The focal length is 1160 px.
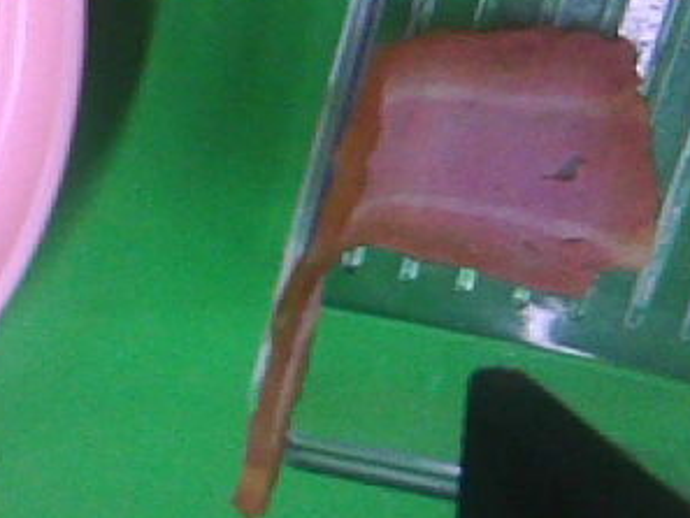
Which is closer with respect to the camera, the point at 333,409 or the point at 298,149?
the point at 298,149

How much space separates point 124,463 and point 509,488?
15.1 cm

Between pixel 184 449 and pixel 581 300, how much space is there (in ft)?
0.281

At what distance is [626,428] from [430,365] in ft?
0.137

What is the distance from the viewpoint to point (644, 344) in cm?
24.1

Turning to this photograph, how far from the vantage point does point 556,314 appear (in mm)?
237

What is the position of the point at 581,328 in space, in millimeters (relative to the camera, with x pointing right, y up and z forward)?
(46, -13, 238)

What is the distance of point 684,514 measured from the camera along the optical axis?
9.5 centimetres

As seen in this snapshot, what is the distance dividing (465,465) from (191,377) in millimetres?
124

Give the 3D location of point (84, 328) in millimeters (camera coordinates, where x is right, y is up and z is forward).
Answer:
(-53, -14, 233)

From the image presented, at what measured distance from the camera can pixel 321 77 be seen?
0.717 feet

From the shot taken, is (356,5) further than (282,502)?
No

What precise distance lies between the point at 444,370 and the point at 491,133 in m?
0.054

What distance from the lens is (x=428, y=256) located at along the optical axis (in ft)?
0.738

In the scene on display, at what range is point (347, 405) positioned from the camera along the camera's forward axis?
244 millimetres

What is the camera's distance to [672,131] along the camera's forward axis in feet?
0.750

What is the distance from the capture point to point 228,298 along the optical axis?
233 mm

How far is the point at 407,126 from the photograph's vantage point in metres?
0.207

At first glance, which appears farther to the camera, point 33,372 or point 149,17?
point 33,372

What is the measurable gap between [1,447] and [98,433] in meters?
0.021

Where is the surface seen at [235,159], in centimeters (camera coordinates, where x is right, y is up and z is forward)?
(-2.1, 1.9, 22.3)
